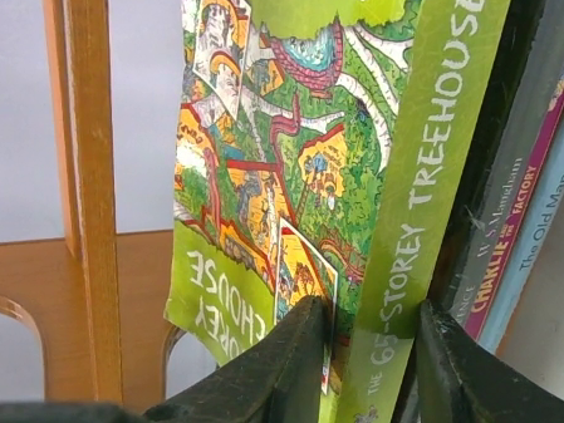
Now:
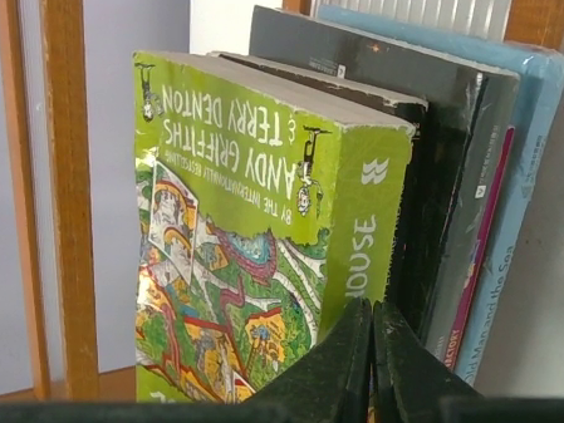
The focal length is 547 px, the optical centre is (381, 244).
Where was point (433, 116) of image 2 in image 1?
out of view
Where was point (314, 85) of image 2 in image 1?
out of view
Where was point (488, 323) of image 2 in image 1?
out of view
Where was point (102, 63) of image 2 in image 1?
out of view
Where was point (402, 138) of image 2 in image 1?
out of view
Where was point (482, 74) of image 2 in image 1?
out of view
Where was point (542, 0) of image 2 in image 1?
out of view
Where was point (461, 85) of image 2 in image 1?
out of view
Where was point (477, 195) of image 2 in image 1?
out of view
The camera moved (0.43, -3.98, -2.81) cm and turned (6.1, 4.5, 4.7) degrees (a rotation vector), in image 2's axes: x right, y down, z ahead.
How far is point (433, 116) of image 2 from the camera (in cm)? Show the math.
Same point in image 1: out of view, so can't triangulate
Depth by eye ≈ 15.7 cm
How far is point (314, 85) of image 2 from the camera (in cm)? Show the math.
Same point in image 1: out of view, so can't triangulate
Depth by eye ≈ 17.2 cm
